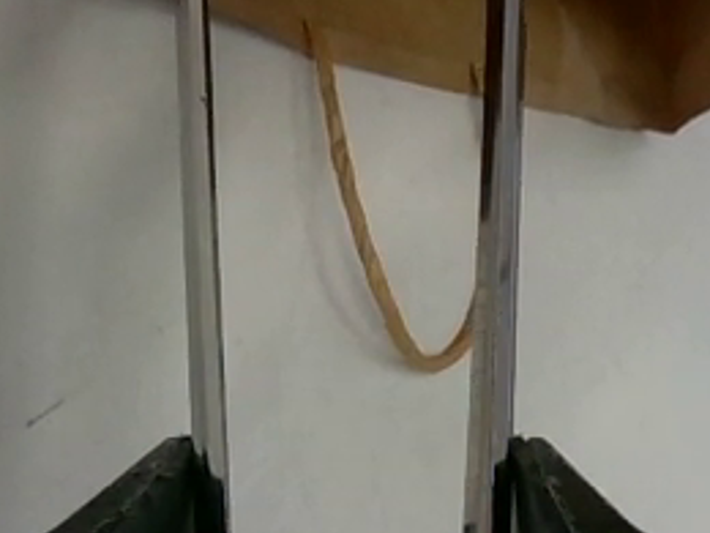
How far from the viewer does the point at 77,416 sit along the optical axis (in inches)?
8.58

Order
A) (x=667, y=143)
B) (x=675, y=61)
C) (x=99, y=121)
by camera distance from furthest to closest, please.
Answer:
(x=667, y=143)
(x=675, y=61)
(x=99, y=121)

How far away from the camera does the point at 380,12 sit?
308 millimetres

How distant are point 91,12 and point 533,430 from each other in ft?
0.581

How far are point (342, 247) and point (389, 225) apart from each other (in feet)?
0.067

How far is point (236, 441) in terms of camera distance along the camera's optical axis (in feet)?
0.801

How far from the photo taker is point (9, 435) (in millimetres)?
207

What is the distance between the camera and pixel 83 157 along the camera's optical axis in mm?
231

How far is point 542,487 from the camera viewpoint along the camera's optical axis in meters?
0.119

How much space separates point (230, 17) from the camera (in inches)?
10.55

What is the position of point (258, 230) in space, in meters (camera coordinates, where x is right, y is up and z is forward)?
(-0.023, 0.009, 0.261)

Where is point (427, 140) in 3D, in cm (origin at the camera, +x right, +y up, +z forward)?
(2.2, 3.7, 31.5)

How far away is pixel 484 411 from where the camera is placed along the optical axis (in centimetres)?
30.8

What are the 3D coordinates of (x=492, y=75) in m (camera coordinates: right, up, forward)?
(0.045, 0.062, 0.343)

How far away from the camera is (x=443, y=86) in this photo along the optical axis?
0.325 metres

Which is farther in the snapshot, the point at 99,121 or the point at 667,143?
the point at 667,143

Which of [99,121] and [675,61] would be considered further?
[675,61]

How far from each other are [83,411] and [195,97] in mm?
80

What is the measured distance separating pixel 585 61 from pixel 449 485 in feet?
0.548

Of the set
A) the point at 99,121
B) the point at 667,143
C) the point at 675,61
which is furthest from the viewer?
the point at 667,143

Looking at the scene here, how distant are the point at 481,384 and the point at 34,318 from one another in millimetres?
141

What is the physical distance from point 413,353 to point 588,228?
11.1 centimetres
